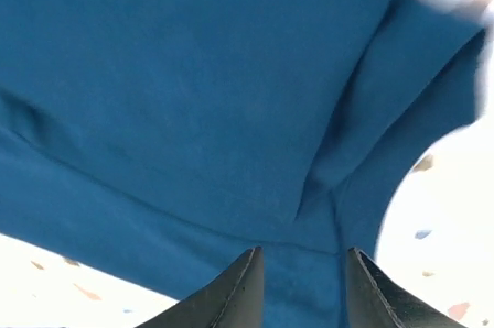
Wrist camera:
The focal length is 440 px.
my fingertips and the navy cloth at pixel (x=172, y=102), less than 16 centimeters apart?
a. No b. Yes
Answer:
b.
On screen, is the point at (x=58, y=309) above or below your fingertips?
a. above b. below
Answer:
b.
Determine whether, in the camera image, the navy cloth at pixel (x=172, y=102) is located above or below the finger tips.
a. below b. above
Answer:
b.
